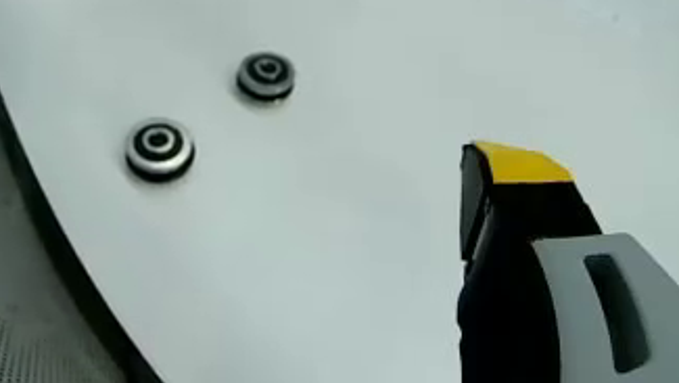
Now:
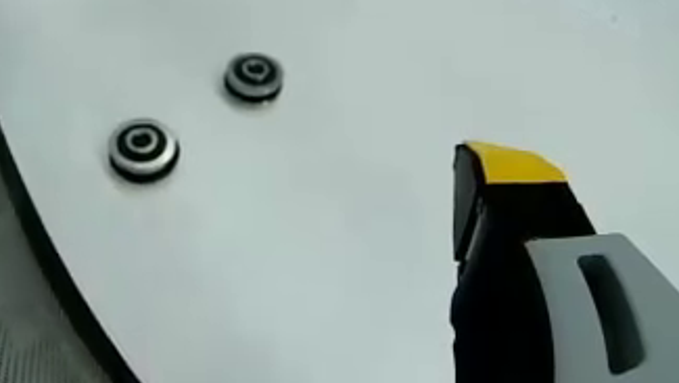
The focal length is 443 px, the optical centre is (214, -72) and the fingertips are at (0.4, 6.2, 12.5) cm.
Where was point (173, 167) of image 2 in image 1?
[189, 167]
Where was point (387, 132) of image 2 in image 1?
[395, 132]
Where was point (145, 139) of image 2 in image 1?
[161, 138]
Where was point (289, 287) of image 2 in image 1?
[303, 285]
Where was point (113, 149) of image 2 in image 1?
[130, 149]
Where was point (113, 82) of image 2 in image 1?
[123, 83]
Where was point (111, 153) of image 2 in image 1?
[128, 153]
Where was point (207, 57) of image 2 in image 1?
[219, 56]
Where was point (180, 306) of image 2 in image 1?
[198, 304]
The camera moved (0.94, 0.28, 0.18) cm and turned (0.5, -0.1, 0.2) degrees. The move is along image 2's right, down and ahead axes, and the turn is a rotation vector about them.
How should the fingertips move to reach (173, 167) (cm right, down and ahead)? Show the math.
In image 1: (189, 167)
Lens distortion: too large to triangulate
Estimated depth: about 25.1 cm
Right of the camera: about -2.6 cm
Down from the camera: about 15.1 cm
Offset = (right, down, depth) - fingertips = (-2.6, 15.1, 25.1) - (0.4, 6.2, 12.5) = (-3.0, 8.9, 12.6) cm
Is that point where the fingertips would close? no
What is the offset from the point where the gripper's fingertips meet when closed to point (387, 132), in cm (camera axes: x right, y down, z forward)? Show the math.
In image 1: (395, 132)
Lens distortion: too large to triangulate
Estimated depth: about 27.7 cm
Right of the camera: about 12.5 cm
Down from the camera: about 14.7 cm
Offset = (right, down, depth) - fingertips = (12.5, 14.7, 27.7) - (0.4, 6.2, 12.5) = (12.1, 8.5, 15.2) cm
Is that point where the fingertips would close? no
